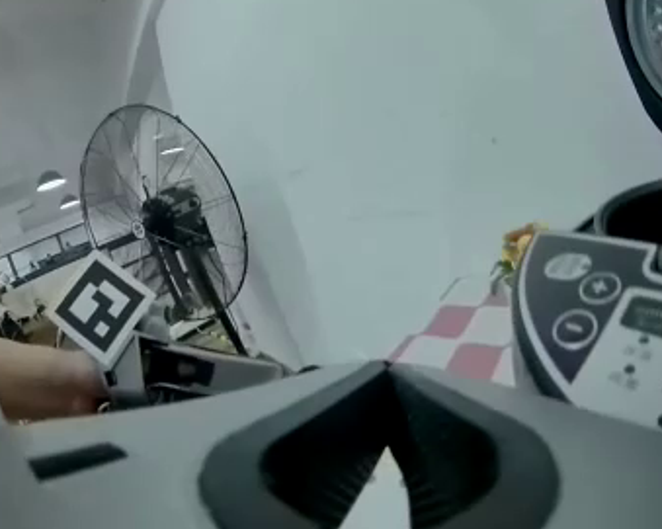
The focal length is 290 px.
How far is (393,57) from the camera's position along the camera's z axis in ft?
1.48

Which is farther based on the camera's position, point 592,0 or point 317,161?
point 317,161

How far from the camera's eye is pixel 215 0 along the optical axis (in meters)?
0.77

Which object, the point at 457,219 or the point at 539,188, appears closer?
the point at 539,188

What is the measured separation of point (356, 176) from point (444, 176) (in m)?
0.23

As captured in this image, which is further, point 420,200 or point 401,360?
point 420,200

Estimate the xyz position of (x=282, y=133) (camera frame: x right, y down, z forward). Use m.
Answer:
(-0.147, -0.362, 0.787)

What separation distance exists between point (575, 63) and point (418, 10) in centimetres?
27.6

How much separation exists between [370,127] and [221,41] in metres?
0.71

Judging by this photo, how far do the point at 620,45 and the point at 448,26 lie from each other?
0.907 feet

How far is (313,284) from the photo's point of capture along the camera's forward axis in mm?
1018

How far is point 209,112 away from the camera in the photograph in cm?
108.0

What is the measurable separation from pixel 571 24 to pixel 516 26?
80mm

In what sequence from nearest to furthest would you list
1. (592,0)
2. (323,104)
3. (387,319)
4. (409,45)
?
(592,0) → (409,45) → (323,104) → (387,319)

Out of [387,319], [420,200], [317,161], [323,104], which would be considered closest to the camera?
[420,200]

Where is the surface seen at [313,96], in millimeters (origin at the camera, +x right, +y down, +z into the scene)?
(-55, -396, 639)

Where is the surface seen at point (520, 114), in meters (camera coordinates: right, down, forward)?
(0.278, -0.224, 0.343)

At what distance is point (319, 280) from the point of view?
97.7cm

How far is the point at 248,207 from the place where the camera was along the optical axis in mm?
1136

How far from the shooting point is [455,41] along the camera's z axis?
1.175 ft

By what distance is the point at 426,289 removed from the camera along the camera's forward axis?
2.138ft

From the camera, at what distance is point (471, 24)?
32.6 centimetres

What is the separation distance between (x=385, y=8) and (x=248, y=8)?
1.663ft
